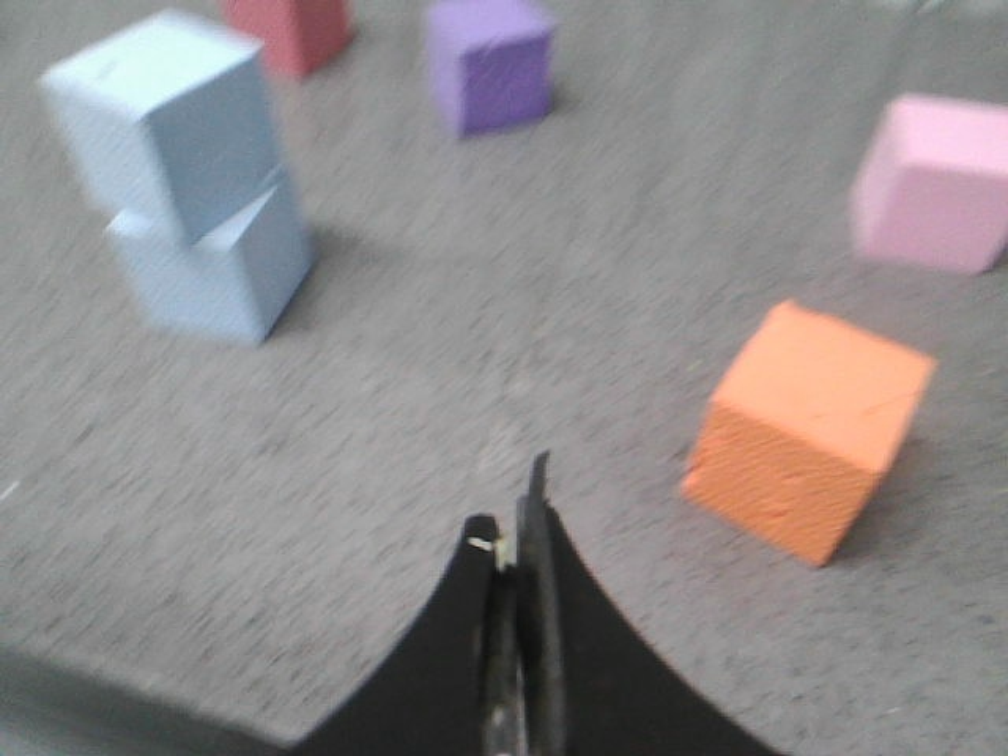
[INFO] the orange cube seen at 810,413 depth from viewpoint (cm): 26.8
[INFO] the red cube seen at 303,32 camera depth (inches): 20.8
